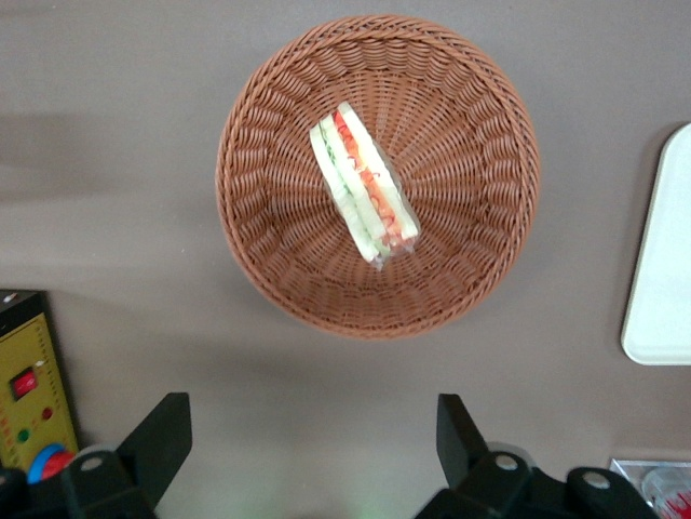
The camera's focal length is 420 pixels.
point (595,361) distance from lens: 490 millimetres
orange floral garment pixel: no orange floral garment in view
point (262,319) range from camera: 489 millimetres
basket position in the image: (475,271)
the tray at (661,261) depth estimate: 445 millimetres
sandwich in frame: yes
